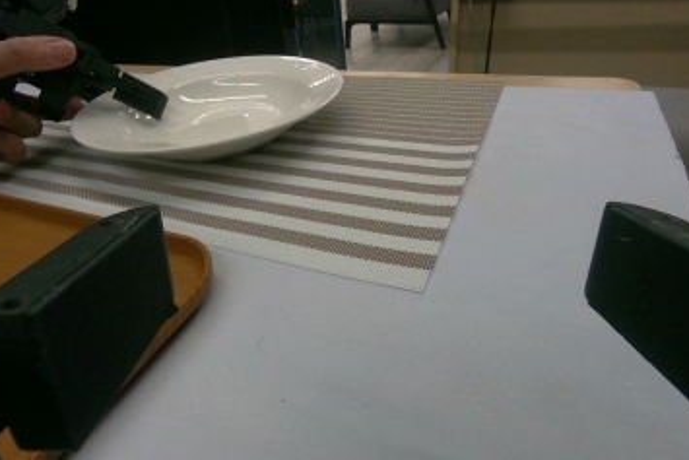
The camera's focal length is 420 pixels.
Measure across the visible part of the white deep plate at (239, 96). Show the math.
Actual span ≈ 20.0 cm
Edge pixels: (72, 132), (340, 88)
Apparent span = √((340 − 72)² + (132 − 88)²) = 272 px
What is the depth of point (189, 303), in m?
0.183
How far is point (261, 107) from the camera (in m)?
0.388
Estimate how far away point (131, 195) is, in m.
0.293
